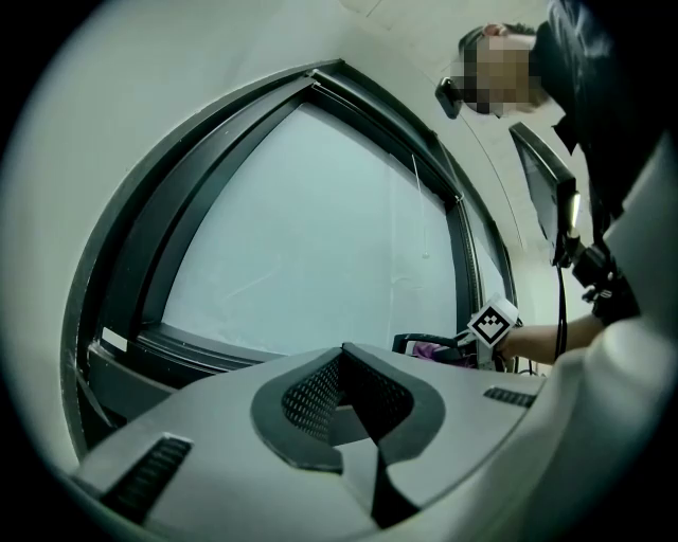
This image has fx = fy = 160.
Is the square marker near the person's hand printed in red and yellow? No, the square marker near the hand is printed in black and white.
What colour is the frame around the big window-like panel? Black
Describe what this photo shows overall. This is a fisheye view from a gripper, with its pale body and dark textured jaws at the bottom. Behind it is a large, pale window-like panel in a dark frame, set in a light wall. On the right, a person in dark clothing appears sideways near a screen, with a hand by a black and white square marker.
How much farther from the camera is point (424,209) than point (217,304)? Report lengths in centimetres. 38.2
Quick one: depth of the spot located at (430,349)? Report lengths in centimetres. 33.2
